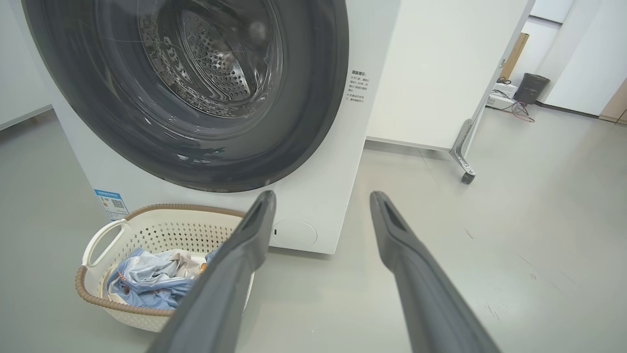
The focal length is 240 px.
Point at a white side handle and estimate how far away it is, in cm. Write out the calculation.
Pixel: (88, 264)
Opposite edges: (82, 263), (125, 219)
Size in pixels = sqrt((125 - 82)**2 + (263 - 219)**2) = 62 px
Physical size ~ 10.6 cm
Distance from the camera = focal length * physical size / size in pixels = 240 * 10.6 / 62 = 41.0 cm
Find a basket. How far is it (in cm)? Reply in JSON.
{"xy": [164, 227], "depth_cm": 53.0}
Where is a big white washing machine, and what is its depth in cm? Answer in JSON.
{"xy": [212, 91], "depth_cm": 42.4}
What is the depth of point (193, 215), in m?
0.53
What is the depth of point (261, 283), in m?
0.56
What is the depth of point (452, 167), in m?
1.13
